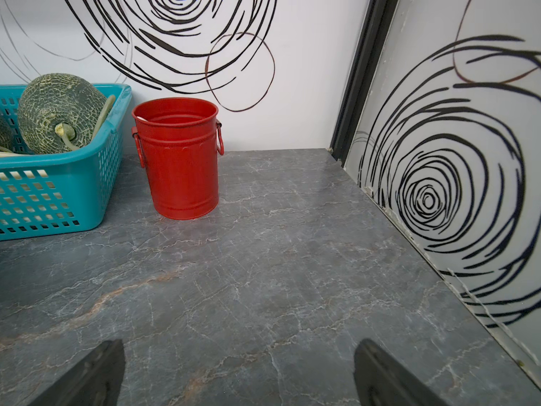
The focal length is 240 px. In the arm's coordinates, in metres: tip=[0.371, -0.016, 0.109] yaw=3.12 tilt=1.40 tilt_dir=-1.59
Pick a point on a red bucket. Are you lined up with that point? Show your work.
Red bucket: at (178, 161)
Spot straight below the gripper: below the picture
Error right in the picture: about -0.068 m
Error up in the picture: about 0.199 m
Picture right, in the arm's axes = (cos(yaw), sin(yaw)) = (cos(3.12), sin(3.12)) = (-1.000, 0.022)
Picture up, in the arm's axes = (-sin(yaw), cos(yaw)) = (-0.022, -1.000)
Move = error right * picture right + error up * picture up = -0.068 * (-1.000, 0.022) + 0.199 * (-0.022, -1.000) = (0.064, -0.200) m
Target = tip + move = (0.371, -0.016) + (0.064, -0.200) = (0.435, -0.216) m
Length of the move = sqrt(0.064^2 + (-0.200)^2) = 0.210 m
Lined up (within 0.02 m)? 0.210 >= 0.02, so no
